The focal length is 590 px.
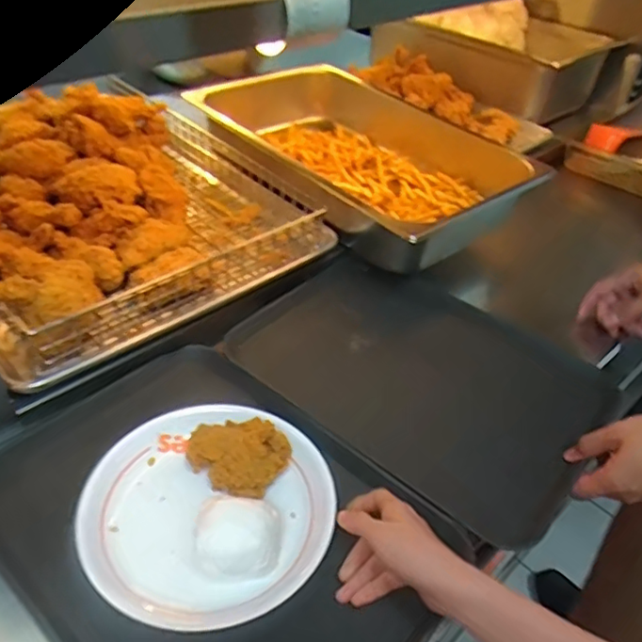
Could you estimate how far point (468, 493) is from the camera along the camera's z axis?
2.609 ft

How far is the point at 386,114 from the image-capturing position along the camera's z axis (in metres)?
1.03

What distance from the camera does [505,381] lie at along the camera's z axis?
0.73m

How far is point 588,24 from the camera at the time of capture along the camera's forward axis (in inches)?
48.35

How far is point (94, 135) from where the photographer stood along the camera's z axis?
0.85m

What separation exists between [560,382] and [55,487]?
1.891 ft

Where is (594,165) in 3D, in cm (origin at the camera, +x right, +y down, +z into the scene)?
(52.7, -30.0, 114.0)

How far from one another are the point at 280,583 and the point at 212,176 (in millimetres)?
653

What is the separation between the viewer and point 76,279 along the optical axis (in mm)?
622

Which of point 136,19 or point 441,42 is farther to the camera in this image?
point 136,19

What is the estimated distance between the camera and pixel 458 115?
3.649 ft

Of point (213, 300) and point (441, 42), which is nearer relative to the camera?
point (213, 300)

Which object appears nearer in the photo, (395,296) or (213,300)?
(213,300)

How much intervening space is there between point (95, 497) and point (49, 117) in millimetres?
708

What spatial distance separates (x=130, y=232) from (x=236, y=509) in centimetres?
40.3

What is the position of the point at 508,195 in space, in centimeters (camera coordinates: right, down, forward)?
(25.4, -17.0, 80.0)

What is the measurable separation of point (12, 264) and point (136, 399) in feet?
0.63

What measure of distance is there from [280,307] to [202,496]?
1.037 feet

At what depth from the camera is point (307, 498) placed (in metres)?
0.55

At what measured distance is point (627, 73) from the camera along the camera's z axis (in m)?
1.09

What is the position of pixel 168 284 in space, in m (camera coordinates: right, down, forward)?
(-0.175, -0.041, 0.676)

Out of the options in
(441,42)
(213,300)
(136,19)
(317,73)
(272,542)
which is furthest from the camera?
(136,19)

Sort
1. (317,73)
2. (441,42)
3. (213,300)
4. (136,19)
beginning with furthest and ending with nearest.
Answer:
1. (136,19)
2. (441,42)
3. (317,73)
4. (213,300)
